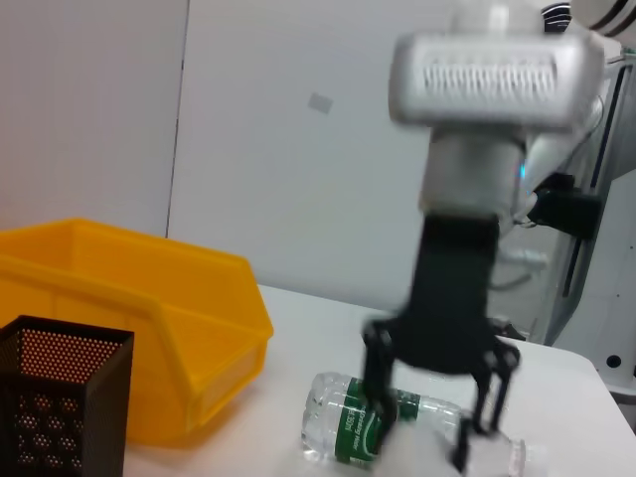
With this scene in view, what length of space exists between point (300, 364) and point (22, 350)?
0.991ft

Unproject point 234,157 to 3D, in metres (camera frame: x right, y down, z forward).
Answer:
(-0.110, -0.119, 0.864)

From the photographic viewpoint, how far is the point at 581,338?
2066 millimetres

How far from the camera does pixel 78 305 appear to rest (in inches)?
17.03

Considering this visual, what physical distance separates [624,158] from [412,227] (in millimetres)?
1464

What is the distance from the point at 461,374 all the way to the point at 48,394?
0.703ft

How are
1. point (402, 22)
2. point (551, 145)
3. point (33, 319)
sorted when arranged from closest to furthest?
1. point (33, 319)
2. point (402, 22)
3. point (551, 145)

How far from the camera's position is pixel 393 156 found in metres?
0.827

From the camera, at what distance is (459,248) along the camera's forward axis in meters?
0.334

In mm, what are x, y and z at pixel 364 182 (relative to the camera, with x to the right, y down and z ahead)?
(73, -82, 840)

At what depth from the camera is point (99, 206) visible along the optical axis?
0.714m

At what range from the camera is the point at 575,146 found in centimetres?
201.1

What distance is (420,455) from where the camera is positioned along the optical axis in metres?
0.441

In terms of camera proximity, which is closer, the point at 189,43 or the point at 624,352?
the point at 189,43

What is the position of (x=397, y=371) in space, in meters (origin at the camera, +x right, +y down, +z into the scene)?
(0.091, 0.137, 0.639)

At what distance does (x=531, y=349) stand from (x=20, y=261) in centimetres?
59.0

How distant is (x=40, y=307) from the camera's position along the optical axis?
0.445 m

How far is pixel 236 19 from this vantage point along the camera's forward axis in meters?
0.826

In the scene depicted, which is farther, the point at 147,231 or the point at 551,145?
the point at 551,145

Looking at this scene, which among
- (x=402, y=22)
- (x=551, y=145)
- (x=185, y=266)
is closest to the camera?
(x=185, y=266)

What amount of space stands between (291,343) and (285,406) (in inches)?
5.58

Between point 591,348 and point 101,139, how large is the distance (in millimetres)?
1876

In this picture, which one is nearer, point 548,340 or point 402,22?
point 402,22
